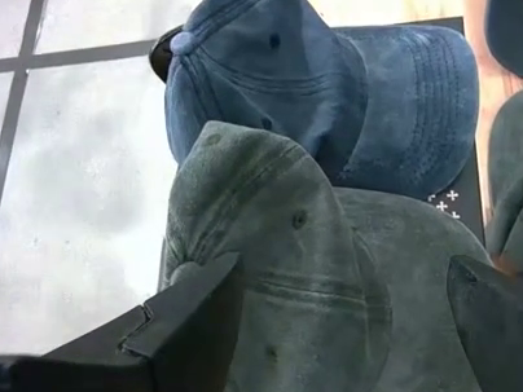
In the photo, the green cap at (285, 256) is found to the left of the gripper.
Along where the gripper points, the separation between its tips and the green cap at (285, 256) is 8.4 cm.
